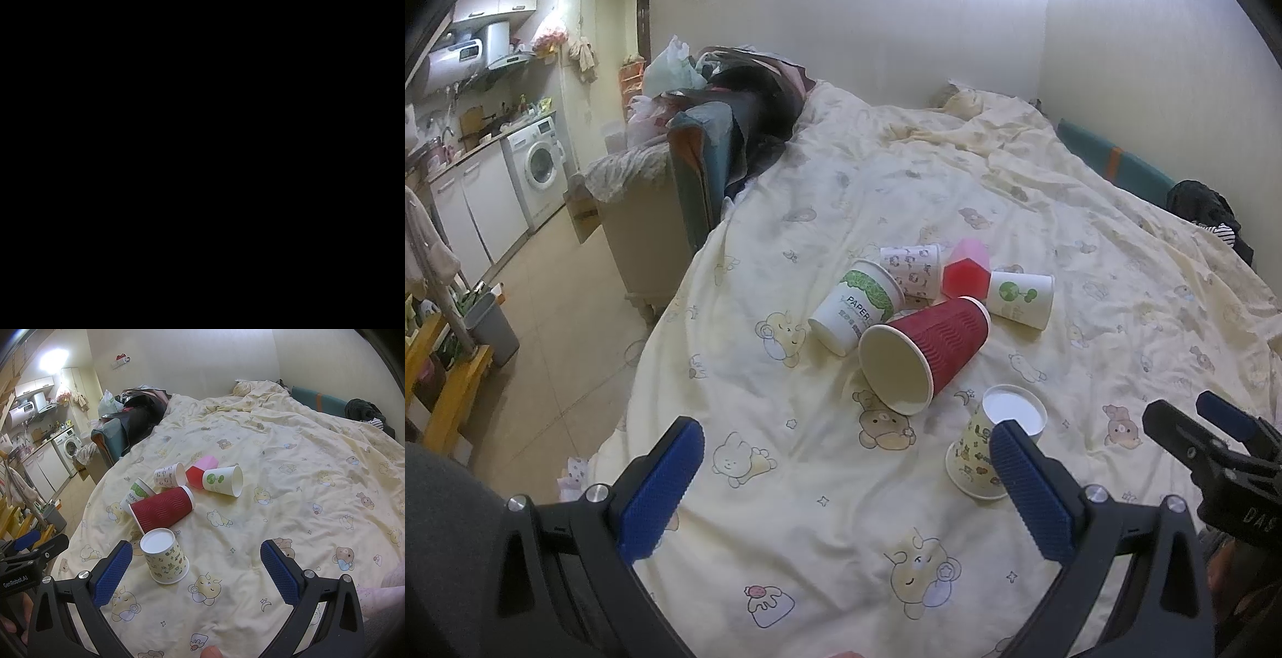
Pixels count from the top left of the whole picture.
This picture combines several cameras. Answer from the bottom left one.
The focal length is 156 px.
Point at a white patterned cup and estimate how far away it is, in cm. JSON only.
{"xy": [168, 477], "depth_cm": 39.3}
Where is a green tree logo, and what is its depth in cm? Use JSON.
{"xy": [222, 481], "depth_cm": 33.6}
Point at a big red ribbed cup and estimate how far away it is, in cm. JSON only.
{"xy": [162, 510], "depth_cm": 30.1}
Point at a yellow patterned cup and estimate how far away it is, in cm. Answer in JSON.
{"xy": [164, 557], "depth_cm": 20.4}
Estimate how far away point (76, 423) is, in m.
2.029
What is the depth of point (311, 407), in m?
0.861
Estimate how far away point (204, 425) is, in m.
0.800
